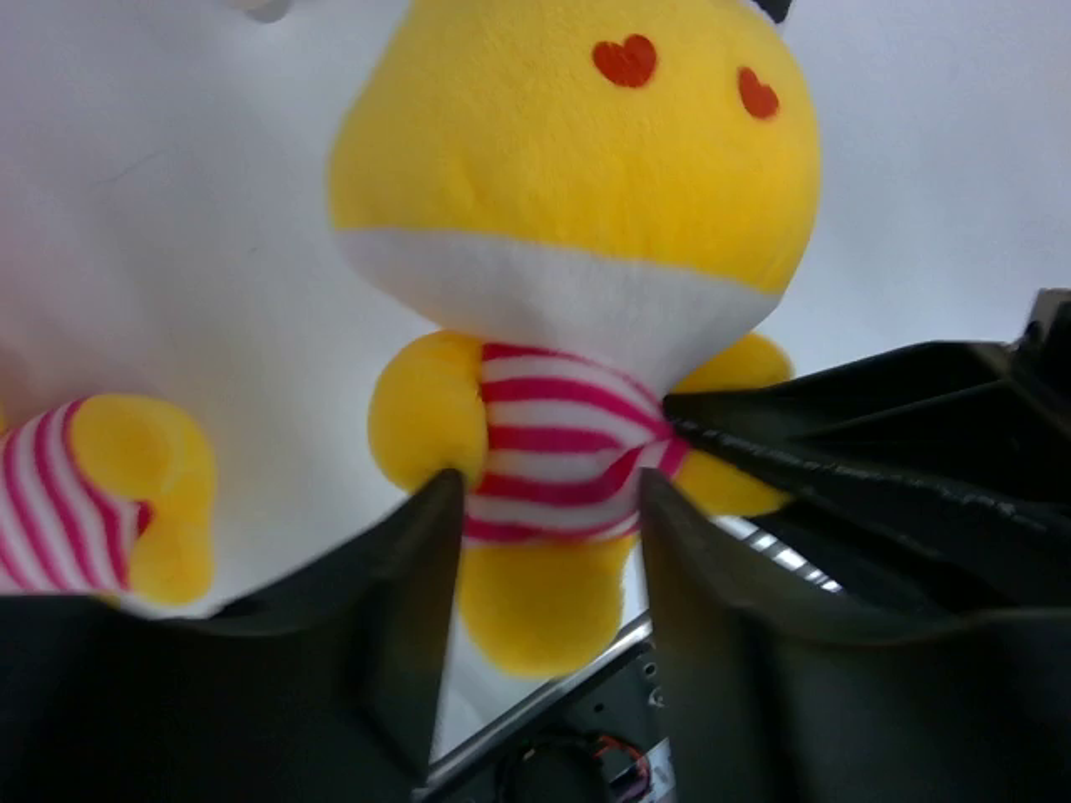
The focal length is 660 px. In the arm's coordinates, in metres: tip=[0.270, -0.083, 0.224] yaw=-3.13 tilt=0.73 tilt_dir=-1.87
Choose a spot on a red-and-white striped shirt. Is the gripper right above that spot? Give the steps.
Red-and-white striped shirt: pixel (574, 430)
Spot straight below the gripper: (548, 486)
Offset right in the image ~ 0.006 m
Offset up in the image ~ 0.013 m
Image right, in the arm's axes = (cos(yaw), sin(yaw)) = (cos(-3.13), sin(-3.13)) = (-1.000, -0.012)
Image up, in the arm's axes = (-sin(yaw), cos(yaw)) = (0.012, -1.000)
Move = offset right * image right + offset up * image up = 0.006 * (-1.000, -0.012) + 0.013 * (0.012, -1.000) = (-0.006, -0.013) m
Target = tip + move = (0.270, -0.083) + (-0.006, -0.013) = (0.264, -0.096) m
Distance to move = sqrt((-0.006)**2 + (-0.013)**2) = 0.014 m
Lined up (within 0.02 m)? 0.014 < 0.02, so yes
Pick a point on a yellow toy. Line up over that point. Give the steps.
Yellow toy: pixel (578, 179)
Spot straight below the gripper: (548, 486)
Offset right in the image ~ 0.003 m
Offset up in the image ~ 0.064 m
Image right, in the arm's axes = (cos(yaw), sin(yaw)) = (cos(-3.13), sin(-3.13)) = (-1.000, -0.012)
Image up, in the arm's axes = (-sin(yaw), cos(yaw)) = (0.012, -1.000)
Move = offset right * image right + offset up * image up = 0.003 * (-1.000, -0.012) + 0.064 * (0.012, -1.000) = (-0.002, -0.064) m
Target = tip + move = (0.270, -0.083) + (-0.002, -0.064) = (0.268, -0.147) m
Distance to move = sqrt((-0.002)**2 + (-0.064)**2) = 0.064 m
Already lined up (within 0.02 m)? 0.064 >= 0.02, so no
